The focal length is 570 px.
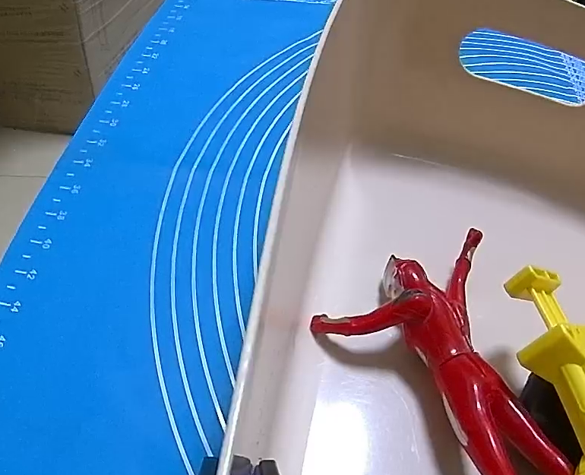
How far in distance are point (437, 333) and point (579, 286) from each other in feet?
0.385

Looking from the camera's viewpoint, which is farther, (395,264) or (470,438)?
(395,264)

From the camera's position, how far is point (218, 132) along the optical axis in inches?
13.18

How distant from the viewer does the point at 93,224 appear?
11.18 inches

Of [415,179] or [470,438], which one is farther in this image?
[415,179]

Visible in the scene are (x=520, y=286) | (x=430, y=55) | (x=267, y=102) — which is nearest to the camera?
(x=520, y=286)

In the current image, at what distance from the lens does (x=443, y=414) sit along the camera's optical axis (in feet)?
0.751

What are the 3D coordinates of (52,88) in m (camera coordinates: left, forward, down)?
(0.416, 0.925, -0.278)

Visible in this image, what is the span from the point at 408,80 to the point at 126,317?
191 millimetres

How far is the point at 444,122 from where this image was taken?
31.2 cm

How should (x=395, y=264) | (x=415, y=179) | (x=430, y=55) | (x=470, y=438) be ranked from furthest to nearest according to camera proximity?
(x=415, y=179), (x=430, y=55), (x=395, y=264), (x=470, y=438)

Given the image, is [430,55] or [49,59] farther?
[49,59]

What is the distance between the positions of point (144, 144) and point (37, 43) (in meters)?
0.688

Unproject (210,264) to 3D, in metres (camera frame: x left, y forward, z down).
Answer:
(0.040, 0.273, 0.013)

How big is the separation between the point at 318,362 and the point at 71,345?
0.111 m

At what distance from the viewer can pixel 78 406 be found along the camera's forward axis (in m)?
0.220

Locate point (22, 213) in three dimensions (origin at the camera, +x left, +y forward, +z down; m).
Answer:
(0.450, 0.883, -0.052)

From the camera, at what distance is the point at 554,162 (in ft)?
1.019

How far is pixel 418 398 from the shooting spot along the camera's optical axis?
0.764ft

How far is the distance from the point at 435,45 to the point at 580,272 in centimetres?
14.4

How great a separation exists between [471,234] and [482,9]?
118 mm

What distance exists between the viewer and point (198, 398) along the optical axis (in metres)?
0.228

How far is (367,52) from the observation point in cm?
27.7
